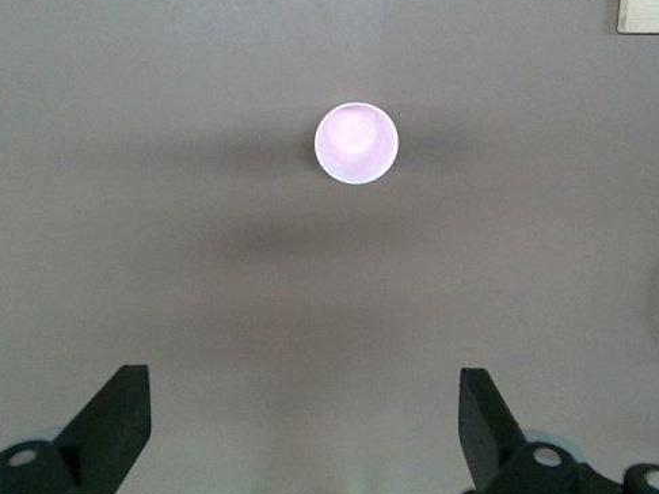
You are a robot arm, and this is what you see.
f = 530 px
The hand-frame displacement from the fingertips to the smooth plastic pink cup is 2.6 cm right, 7.3 cm up and 40.4 cm forward.
